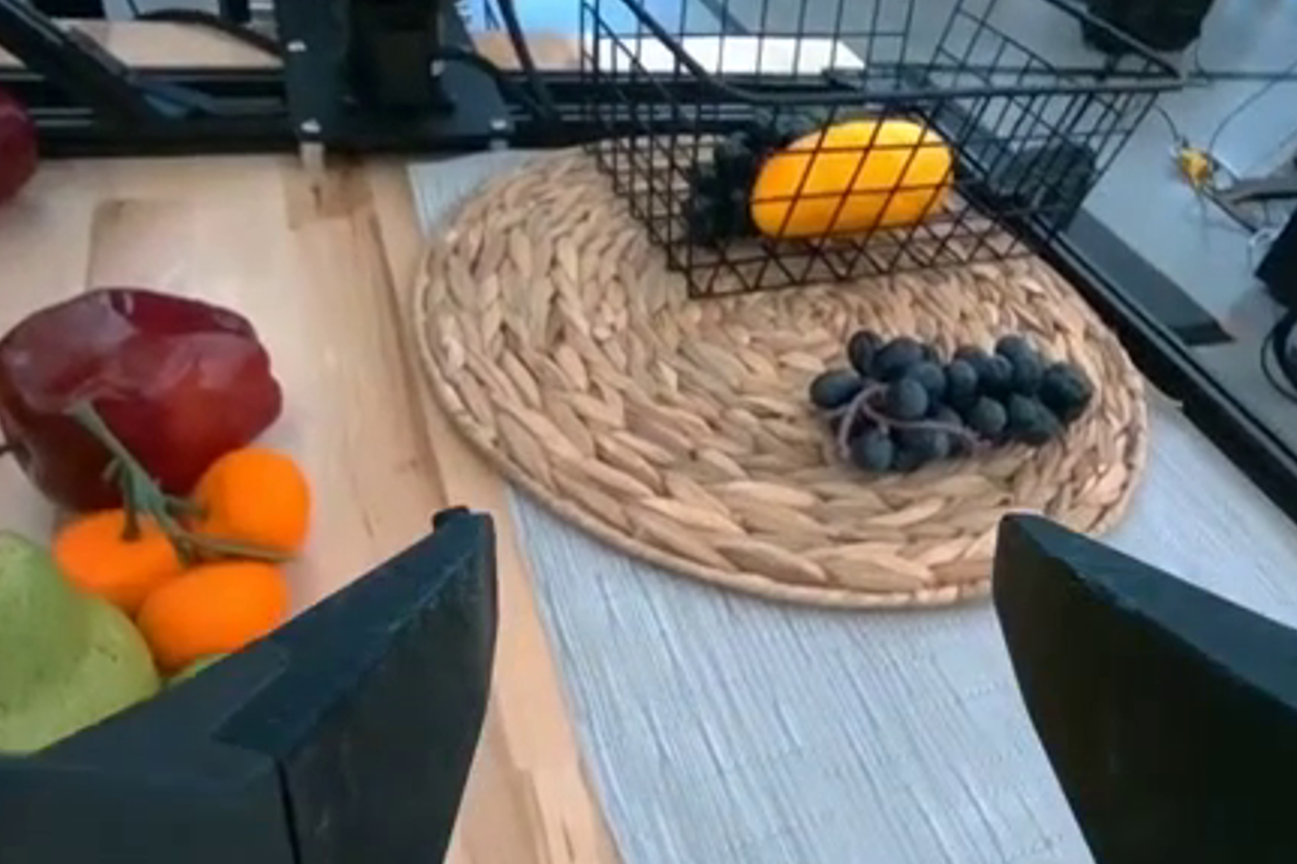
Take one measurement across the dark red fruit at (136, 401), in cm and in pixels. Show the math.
True size ~ 7.4 cm
Edge pixels: (96, 292), (171, 492)
Size in the image = sqrt((171 - 96)**2 + (492 - 292)**2) = 214 px
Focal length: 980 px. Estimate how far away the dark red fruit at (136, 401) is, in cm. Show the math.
Depth = focal length * true size / size in the image = 980 * 7.4 / 214 = 33.9 cm
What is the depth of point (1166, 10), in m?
3.560
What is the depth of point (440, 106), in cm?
58.1
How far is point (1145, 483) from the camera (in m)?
0.466
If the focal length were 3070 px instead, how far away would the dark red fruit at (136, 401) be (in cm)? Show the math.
Depth = focal length * true size / size in the image = 3070 * 7.4 / 214 = 106.2 cm
